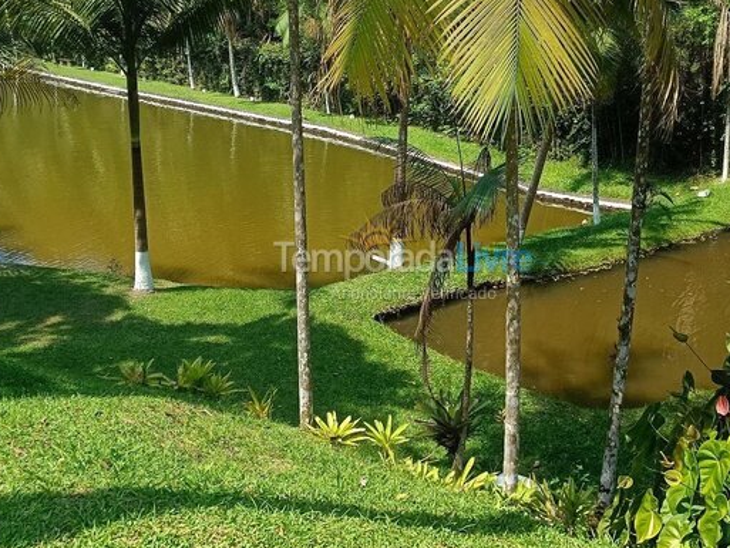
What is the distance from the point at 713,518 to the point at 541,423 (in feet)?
11.9

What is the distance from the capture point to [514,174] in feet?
15.5

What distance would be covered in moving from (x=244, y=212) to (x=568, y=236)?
252 inches

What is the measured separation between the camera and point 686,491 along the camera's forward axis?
4.39 metres

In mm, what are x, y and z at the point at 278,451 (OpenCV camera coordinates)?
(-589, 1218, 5688)

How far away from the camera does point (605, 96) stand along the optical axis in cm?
545

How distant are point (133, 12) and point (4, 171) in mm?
10938

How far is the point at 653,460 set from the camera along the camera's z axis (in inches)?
189

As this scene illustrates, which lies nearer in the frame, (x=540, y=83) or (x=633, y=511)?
(x=540, y=83)

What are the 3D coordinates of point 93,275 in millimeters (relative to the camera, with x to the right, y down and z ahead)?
(-3893, -41, 11559)

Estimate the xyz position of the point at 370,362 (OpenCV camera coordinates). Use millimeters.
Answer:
(95, 967, 9072)

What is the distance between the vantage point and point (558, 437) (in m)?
7.53

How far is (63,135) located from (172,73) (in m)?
12.4

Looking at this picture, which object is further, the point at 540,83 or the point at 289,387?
the point at 289,387

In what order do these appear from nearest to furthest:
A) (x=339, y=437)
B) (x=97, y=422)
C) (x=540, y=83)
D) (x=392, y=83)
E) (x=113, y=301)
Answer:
(x=540, y=83) → (x=392, y=83) → (x=97, y=422) → (x=339, y=437) → (x=113, y=301)

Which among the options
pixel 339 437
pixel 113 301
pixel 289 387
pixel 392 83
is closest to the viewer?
pixel 392 83

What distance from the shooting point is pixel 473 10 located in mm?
3531

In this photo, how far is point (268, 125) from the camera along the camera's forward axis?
24.7 meters

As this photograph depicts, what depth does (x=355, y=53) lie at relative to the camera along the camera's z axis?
156 inches

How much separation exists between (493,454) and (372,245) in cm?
636

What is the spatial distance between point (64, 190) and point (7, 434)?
13477 millimetres

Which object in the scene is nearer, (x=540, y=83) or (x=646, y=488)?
(x=540, y=83)

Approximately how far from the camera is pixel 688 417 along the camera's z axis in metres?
4.63
